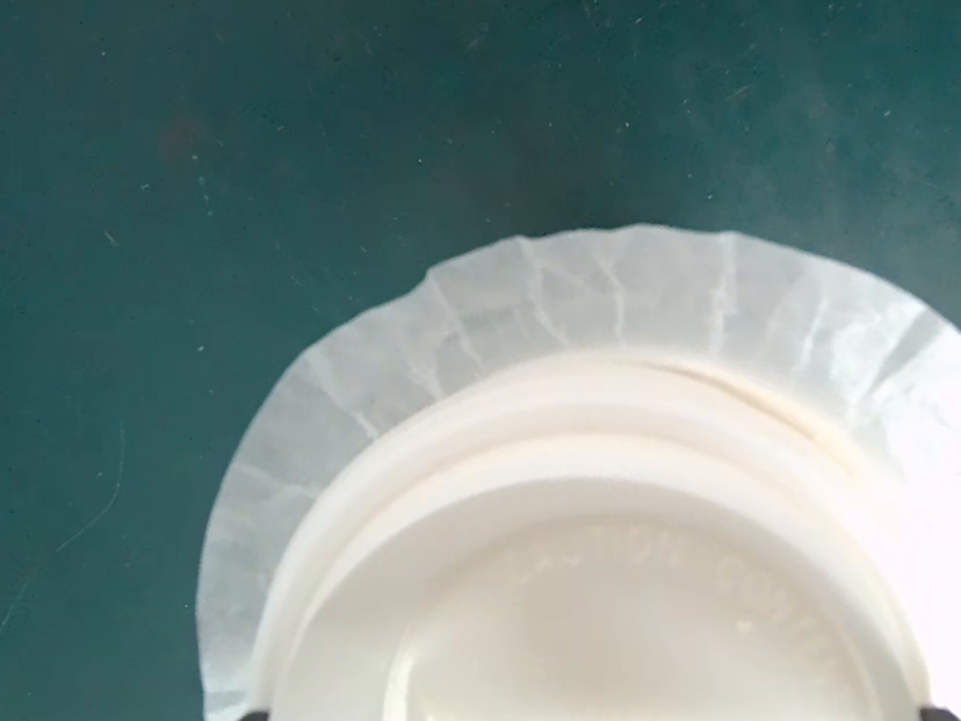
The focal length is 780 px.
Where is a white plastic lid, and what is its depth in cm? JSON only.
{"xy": [592, 682], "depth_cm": 10.1}
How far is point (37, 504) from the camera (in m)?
0.297
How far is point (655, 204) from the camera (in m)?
0.260
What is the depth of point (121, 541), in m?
0.298
